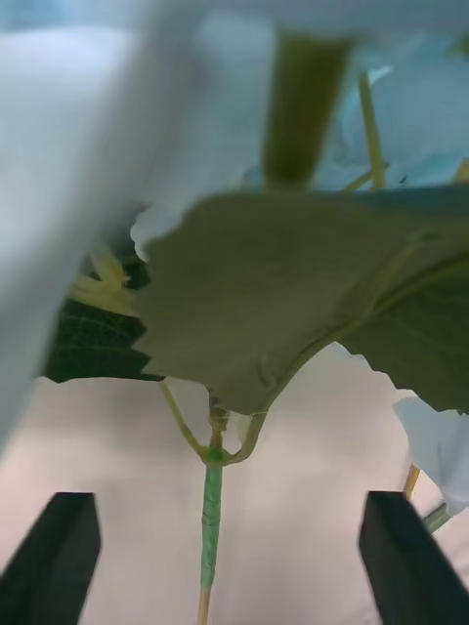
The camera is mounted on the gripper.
the spot at pixel (139, 613) depth:
143 mm
viewer distance to the spot at pixel (163, 507):
136 mm
nearest to cam (the spot at pixel (49, 424)|the spot at pixel (305, 514)):
The spot at pixel (49, 424)
the spot at pixel (236, 561) camera range:
149 mm
the spot at pixel (139, 613) / the spot at pixel (49, 424) distance:
85 mm
